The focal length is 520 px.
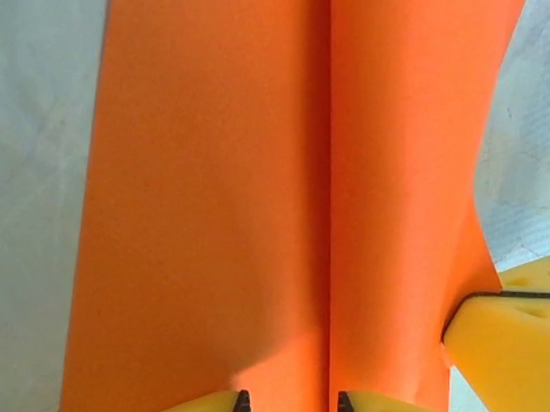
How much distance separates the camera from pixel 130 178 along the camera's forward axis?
0.200ft

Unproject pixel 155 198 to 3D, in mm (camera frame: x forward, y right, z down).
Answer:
(65, -15, -1)

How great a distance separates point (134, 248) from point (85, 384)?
1.9cm

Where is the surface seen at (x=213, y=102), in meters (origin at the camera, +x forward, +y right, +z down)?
(0.066, -0.008, -0.013)

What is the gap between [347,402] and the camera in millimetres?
84

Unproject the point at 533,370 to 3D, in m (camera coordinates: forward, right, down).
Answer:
(0.103, 0.053, 0.034)

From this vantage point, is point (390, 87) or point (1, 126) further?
point (390, 87)

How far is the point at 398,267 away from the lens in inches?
3.67

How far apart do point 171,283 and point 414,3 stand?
53mm

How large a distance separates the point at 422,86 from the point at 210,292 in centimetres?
4.6

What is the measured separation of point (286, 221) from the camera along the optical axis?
8.5cm

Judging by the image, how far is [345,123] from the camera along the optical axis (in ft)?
0.271

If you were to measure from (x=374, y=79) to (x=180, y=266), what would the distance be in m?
0.040

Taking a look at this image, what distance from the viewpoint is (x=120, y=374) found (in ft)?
0.232

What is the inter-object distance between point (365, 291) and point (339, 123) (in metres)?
0.032

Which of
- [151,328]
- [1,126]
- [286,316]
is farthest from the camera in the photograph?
[286,316]

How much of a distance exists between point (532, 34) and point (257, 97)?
0.100 metres

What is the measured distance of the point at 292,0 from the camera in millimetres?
70

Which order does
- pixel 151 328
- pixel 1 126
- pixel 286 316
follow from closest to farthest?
pixel 1 126 < pixel 151 328 < pixel 286 316

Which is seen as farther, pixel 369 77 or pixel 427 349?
pixel 427 349

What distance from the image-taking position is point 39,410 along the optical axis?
2.49 inches

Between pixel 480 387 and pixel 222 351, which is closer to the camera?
pixel 222 351

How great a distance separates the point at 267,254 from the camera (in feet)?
0.275
